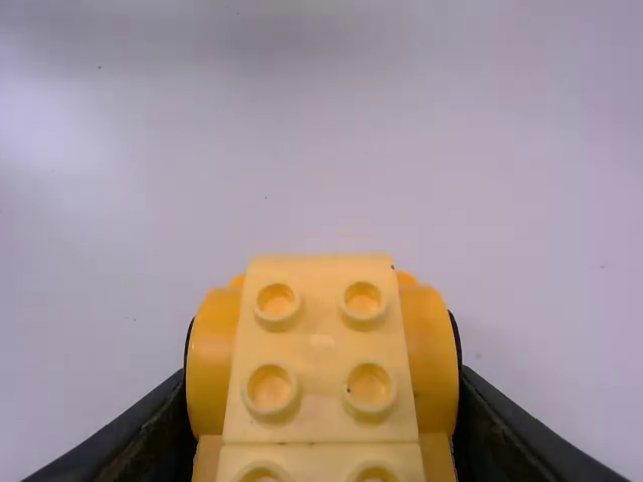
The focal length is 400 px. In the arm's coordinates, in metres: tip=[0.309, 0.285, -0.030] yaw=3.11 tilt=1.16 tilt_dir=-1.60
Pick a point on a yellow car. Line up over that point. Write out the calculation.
Yellow car: at (323, 346)
Going straight down, the gripper lands at: (325, 390)
Offset right in the image ≈ 0.000 m
Offset up in the image ≈ -0.003 m
Image right, in the arm's axes = (cos(yaw), sin(yaw)) = (cos(3.11), sin(3.11)) = (-1.000, 0.032)
Image up, in the arm's axes = (-sin(yaw), cos(yaw)) = (-0.032, -1.000)
Move = offset right · image right + offset up · image up = 0.000 · (-1.000, 0.032) + (-0.003) · (-0.032, -1.000) = (0.000, 0.003) m
Target = tip + move = (0.309, 0.285) + (0.000, 0.003) = (0.309, 0.288) m
Length of the move = √(0.000² + 0.003²) = 0.003 m
Lined up before moving (within 0.02 m)? 0.003 < 0.02, so yes
